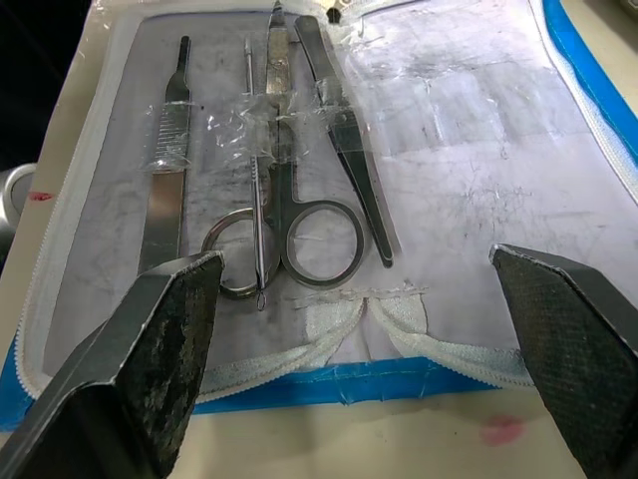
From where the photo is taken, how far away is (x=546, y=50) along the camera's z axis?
0.138m

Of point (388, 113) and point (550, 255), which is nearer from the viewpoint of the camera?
point (550, 255)

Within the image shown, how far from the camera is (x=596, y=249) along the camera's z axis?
101mm

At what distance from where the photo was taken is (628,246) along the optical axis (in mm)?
101

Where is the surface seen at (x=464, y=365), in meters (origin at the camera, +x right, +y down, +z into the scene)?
(0.032, 0.029, 0.086)

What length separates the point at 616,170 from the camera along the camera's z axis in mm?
111

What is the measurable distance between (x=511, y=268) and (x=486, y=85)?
0.070 m

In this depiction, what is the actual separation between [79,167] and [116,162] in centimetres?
1.0

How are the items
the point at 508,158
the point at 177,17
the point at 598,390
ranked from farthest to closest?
the point at 177,17 > the point at 508,158 > the point at 598,390

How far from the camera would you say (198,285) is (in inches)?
3.32

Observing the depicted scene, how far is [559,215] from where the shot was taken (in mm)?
107

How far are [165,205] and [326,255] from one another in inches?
1.95

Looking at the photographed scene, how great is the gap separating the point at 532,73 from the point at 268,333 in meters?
0.123

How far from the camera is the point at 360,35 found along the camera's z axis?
0.148m

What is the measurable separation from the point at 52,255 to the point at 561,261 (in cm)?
12.2

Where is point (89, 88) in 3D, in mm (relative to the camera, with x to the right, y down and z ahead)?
(-85, -55, 143)

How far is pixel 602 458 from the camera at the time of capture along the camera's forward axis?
60mm

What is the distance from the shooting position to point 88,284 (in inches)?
3.96

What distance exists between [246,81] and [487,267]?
3.99 inches

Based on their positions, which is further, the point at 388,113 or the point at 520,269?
the point at 388,113

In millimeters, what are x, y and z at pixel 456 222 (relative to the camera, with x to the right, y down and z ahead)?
(38, -4, 108)

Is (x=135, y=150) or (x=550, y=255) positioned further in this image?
(x=135, y=150)

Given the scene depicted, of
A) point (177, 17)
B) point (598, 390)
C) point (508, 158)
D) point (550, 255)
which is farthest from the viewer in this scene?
point (177, 17)
